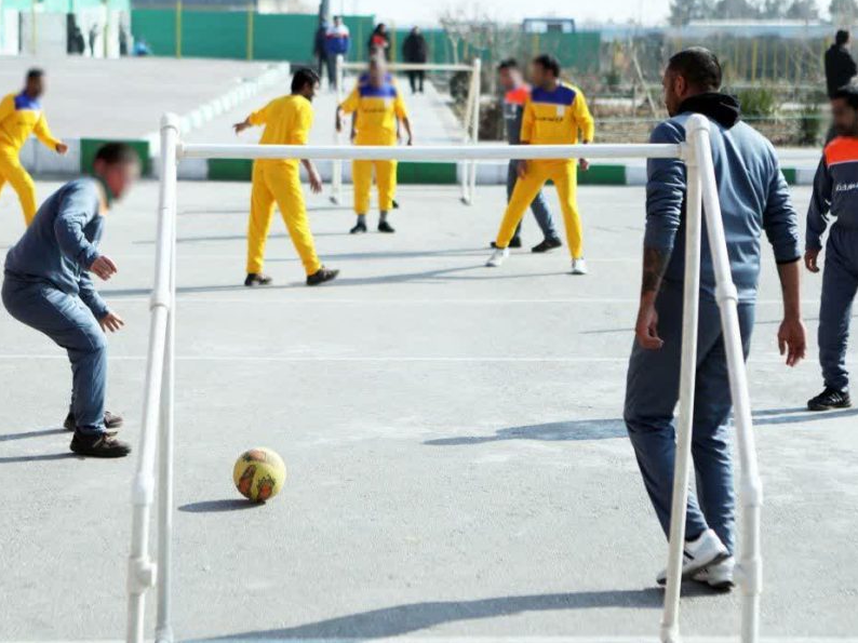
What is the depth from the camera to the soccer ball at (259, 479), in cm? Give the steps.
Opposite edges: (259, 447), (259, 504)
True size across the line of sight ~ 22.2 cm
Apparent size = 504 - 447 = 57 px
Focal length ~ 1450 px
Depth = focal length * true size / apparent size = 1450 * 22.2 / 57 = 564.7 cm
